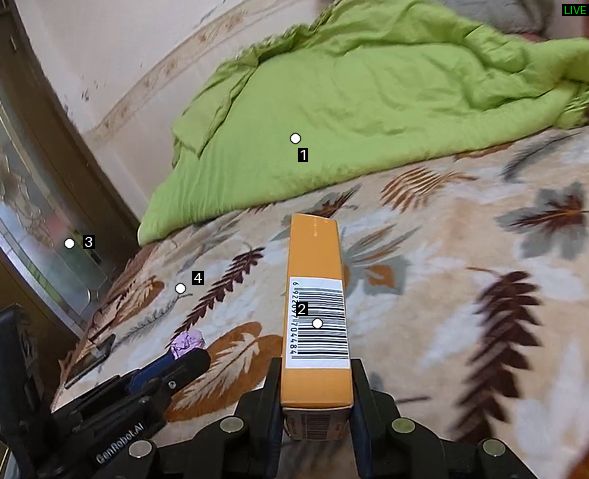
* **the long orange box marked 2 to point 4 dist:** 16.7 in.
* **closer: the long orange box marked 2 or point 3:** The long orange box marked 2.
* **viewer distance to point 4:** 19.1 in.
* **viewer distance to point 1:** 24.8 in.
